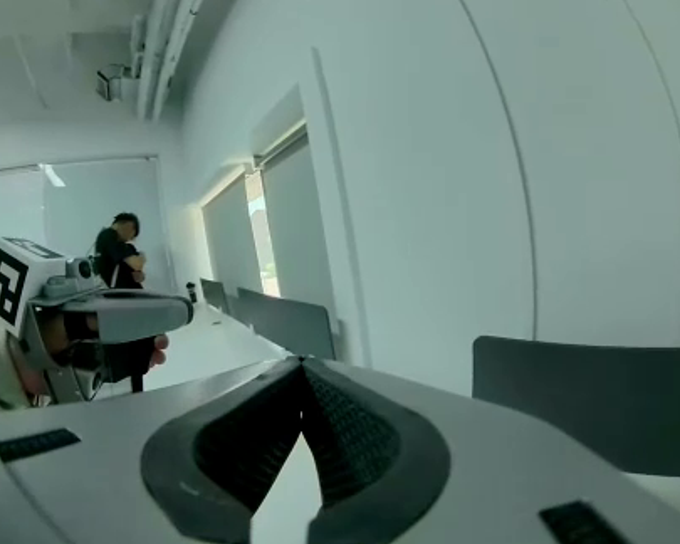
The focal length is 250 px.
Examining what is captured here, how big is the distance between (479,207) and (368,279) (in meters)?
0.366

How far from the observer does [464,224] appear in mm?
523

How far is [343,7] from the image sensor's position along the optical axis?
54.2cm

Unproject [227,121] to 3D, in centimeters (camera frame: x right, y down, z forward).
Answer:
(-65.1, -88.3, 124.4)

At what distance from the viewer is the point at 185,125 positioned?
199.5 centimetres

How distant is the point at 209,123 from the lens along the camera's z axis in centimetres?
147.3

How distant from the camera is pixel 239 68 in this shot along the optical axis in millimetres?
1039

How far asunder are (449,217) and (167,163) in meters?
2.742

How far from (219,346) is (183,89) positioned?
8.590 feet

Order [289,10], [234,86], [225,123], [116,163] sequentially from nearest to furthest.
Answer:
[289,10] < [234,86] < [225,123] < [116,163]

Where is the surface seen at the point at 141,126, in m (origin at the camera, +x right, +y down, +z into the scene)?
(-2.033, -1.477, 1.891)

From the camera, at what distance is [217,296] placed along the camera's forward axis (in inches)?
70.57

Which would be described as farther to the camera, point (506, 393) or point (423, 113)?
point (423, 113)

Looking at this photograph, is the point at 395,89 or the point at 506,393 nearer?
the point at 506,393

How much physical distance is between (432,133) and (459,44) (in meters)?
0.208

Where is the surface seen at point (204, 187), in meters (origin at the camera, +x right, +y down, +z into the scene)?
(-1.074, -0.662, 1.762)

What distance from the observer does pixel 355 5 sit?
515 mm

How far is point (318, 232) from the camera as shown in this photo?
1.139m

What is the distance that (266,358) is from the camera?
1058 mm

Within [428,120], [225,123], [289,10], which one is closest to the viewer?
[428,120]

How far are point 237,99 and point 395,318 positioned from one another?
131.9 centimetres

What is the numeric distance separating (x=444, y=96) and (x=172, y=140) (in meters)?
2.792

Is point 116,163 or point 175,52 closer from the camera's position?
point 175,52
